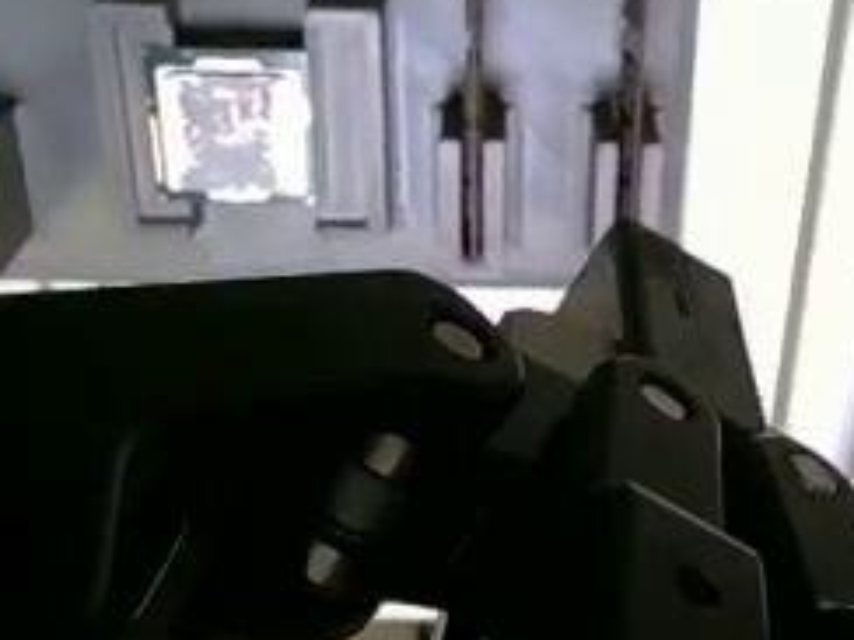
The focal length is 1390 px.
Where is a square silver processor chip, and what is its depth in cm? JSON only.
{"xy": [232, 113], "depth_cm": 31.4}
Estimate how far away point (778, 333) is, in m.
0.37
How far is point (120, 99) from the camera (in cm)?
31.3
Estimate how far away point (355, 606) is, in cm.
10.6
